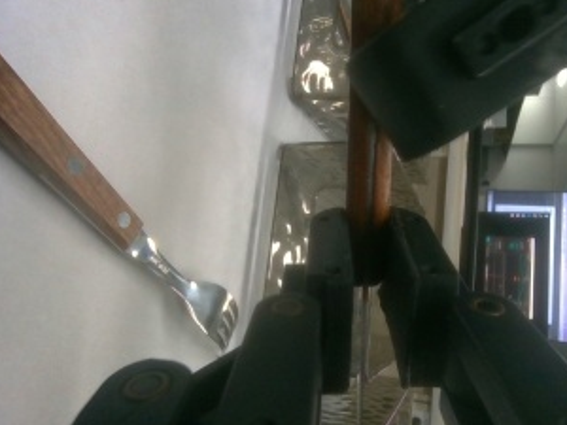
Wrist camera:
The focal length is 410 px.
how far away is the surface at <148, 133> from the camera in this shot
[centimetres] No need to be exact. 18 centimetres
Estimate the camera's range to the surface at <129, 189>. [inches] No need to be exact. 7 inches
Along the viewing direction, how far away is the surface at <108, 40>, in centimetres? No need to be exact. 16 centimetres
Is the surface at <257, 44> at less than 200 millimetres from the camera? No
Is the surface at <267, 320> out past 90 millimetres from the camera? No
